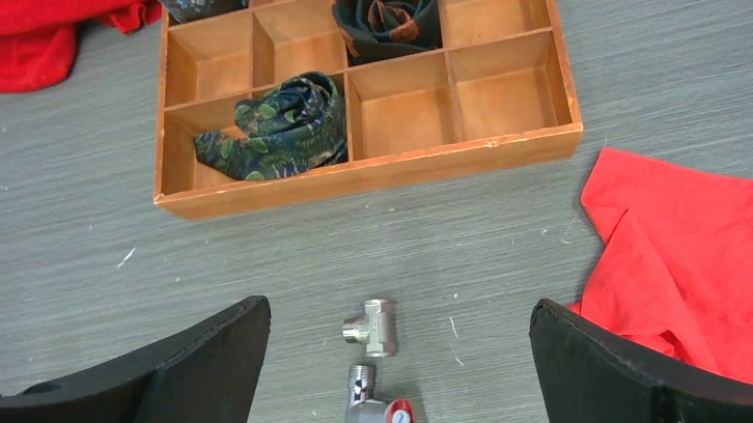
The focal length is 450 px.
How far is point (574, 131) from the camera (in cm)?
32.2
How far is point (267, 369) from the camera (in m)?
0.370
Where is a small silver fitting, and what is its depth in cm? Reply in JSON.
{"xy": [373, 327], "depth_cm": 33.9}
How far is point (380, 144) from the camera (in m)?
0.392
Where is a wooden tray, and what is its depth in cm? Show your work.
Position in the image: (365, 176)
Edges: (157, 119), (569, 63)
Apparent size = √((569 − 157)² + (119 − 63)²) = 416 px
Physical size ≈ 34.2 cm
Depth = focal length × physical size / apparent size = 450 × 34.2 / 416 = 37.0 cm
